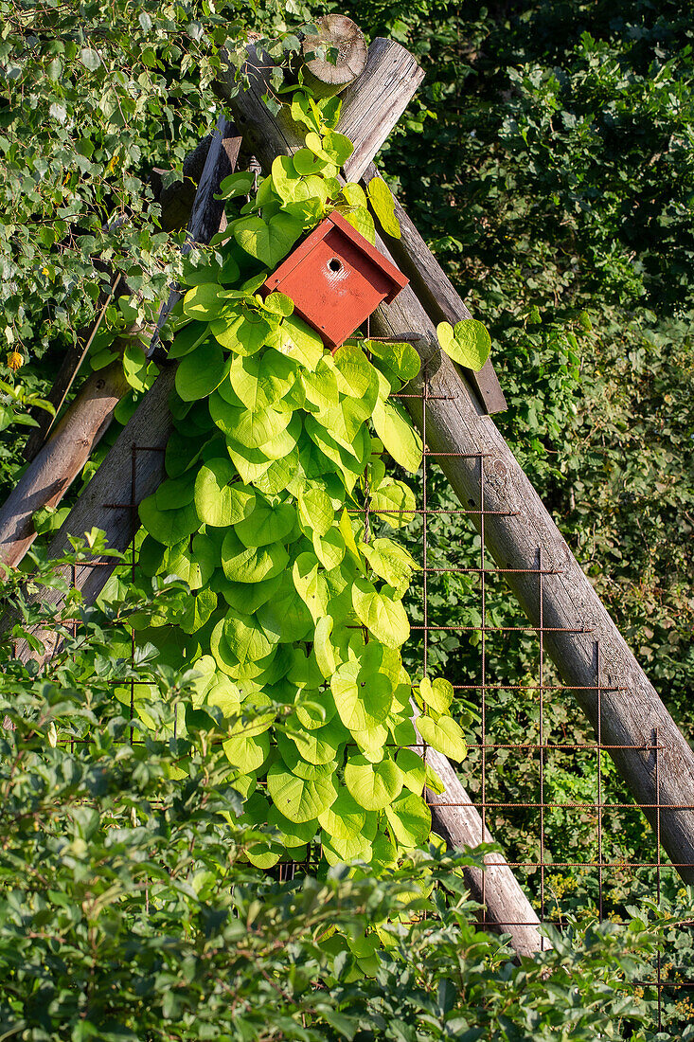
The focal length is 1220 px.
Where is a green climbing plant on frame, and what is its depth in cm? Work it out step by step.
Position in the image: (296, 529)
Endpoints: (291, 102), (332, 863)
Apparent size = √((332 - 291)² + (863 - 102)²) = 762 px
True size ≈ 167.4 cm
Distance from the camera = focal length · true size / apparent size = 1220 · 167.4 / 762 = 268.0 cm
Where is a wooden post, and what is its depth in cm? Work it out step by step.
Position in the image: (436, 295)
Endpoints: (368, 168), (501, 412)
Apparent size = √((501 - 368)² + (412 - 168)²) = 278 px
True size ≈ 68.7 cm
Distance from the camera = focal length · true size / apparent size = 1220 · 68.7 / 278 = 301.5 cm
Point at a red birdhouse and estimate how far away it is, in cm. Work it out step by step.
Position in the image: (337, 279)
Endpoints: (264, 283), (406, 278)
Apparent size = √((406 - 264)² + (283 - 278)²) = 142 px
True size ≈ 31.6 cm
Distance from the camera = focal length · true size / apparent size = 1220 · 31.6 / 142 = 271.5 cm
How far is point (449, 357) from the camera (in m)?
2.97
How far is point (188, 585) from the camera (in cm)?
265.7
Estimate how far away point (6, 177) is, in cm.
272.8
